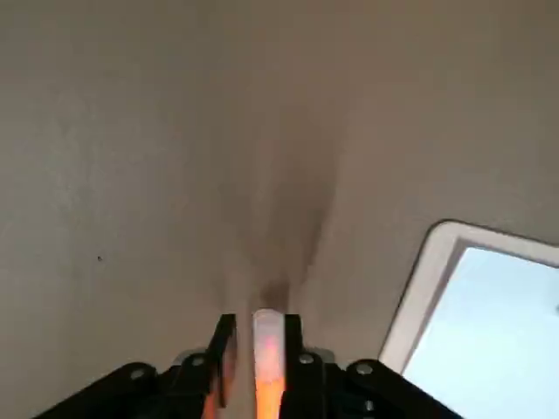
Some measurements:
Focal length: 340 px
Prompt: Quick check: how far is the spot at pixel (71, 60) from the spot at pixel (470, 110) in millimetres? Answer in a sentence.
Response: The distance separating the spot at pixel (71, 60) and the spot at pixel (470, 110) is roughly 170 millimetres.

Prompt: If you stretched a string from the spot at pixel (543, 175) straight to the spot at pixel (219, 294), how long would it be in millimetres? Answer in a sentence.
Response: The spot at pixel (543, 175) and the spot at pixel (219, 294) sit about 153 millimetres from each other.

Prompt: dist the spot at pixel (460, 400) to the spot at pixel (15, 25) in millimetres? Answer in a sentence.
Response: The spot at pixel (15, 25) lies at a distance from the spot at pixel (460, 400) of about 273 millimetres.

